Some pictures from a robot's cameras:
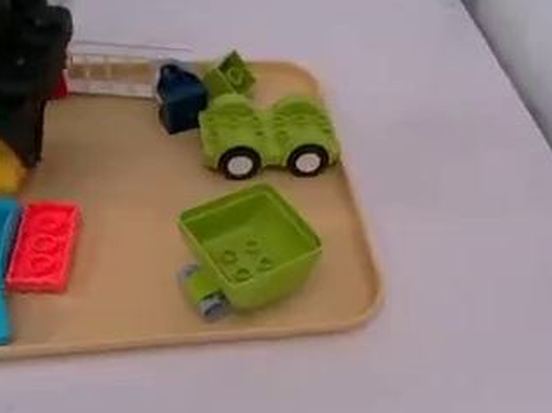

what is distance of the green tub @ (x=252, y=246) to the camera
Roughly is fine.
41 cm
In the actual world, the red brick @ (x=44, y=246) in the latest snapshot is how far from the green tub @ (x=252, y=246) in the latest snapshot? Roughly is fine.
13 cm
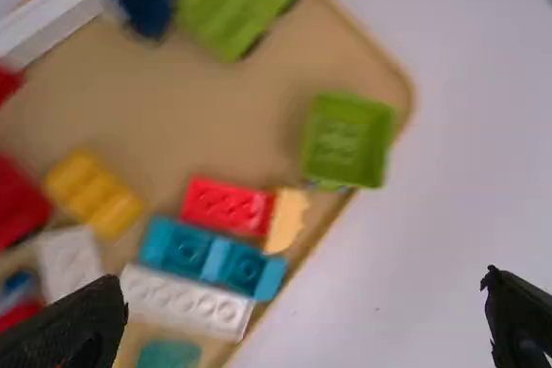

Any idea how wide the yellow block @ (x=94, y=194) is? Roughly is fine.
4 cm
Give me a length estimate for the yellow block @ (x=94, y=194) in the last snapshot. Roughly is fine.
6 cm
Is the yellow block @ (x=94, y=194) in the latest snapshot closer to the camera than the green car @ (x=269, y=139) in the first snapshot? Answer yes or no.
yes
